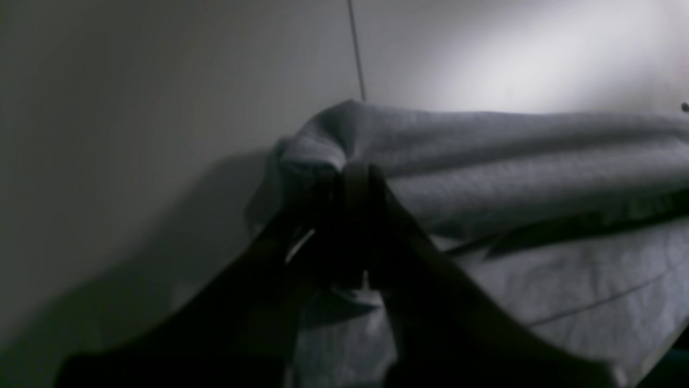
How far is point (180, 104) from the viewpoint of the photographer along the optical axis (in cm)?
12.2

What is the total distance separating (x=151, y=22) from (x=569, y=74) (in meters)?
0.27

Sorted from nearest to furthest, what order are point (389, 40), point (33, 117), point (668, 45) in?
point (33, 117) < point (389, 40) < point (668, 45)

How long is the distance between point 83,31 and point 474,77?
0.647 ft

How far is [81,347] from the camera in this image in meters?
0.11

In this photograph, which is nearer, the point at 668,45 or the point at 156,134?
the point at 156,134

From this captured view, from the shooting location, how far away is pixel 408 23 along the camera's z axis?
0.17 meters

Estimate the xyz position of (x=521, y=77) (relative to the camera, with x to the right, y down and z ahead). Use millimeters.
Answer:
(119, -83, 202)

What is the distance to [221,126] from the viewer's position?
0.418ft

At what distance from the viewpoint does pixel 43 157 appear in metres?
0.10

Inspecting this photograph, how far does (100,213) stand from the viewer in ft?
0.36

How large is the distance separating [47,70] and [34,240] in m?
0.06

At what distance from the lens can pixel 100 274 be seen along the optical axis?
110 mm

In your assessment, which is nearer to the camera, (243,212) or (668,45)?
(243,212)

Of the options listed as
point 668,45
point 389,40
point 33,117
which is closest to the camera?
point 33,117

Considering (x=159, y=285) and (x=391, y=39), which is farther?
(x=391, y=39)

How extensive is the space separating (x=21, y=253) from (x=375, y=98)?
0.519ft

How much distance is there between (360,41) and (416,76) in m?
0.04

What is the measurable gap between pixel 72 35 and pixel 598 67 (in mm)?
339

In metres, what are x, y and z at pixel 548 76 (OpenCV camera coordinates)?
(0.146, -0.089, 0.213)

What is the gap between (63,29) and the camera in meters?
0.11

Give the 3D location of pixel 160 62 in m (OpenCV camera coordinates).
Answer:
(-0.079, -0.056, 0.120)

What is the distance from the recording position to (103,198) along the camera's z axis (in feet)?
0.36
